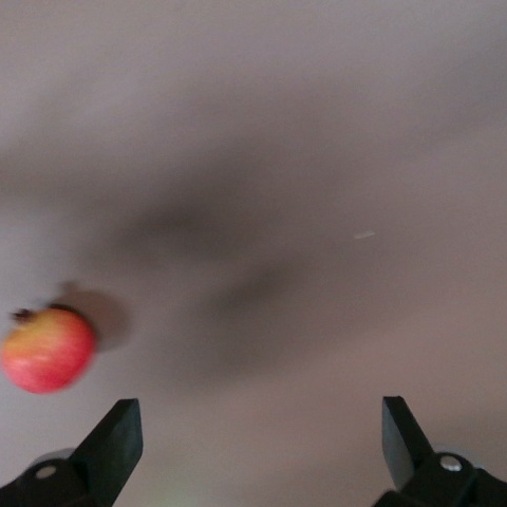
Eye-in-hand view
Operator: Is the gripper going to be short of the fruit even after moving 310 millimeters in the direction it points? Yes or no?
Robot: no
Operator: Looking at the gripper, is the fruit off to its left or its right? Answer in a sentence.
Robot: Pretty sure it's left.
